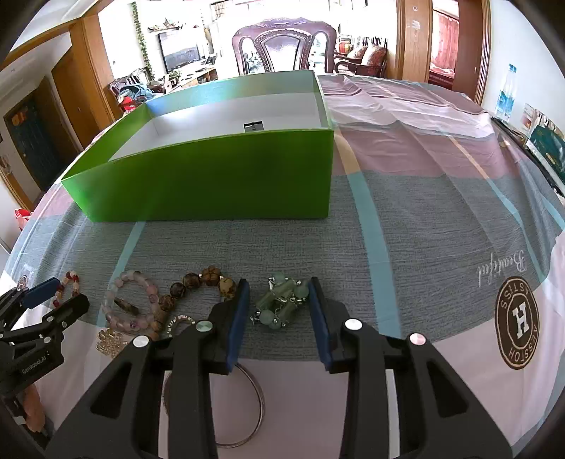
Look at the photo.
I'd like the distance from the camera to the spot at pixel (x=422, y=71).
126.0 cm

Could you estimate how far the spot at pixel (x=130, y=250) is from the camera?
16.4 cm

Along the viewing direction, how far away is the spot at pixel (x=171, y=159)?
12.3 cm

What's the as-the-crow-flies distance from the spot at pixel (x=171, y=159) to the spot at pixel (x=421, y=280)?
18.4 cm

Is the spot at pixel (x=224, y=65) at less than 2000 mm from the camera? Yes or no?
no

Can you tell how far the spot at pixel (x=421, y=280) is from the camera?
12.1 cm

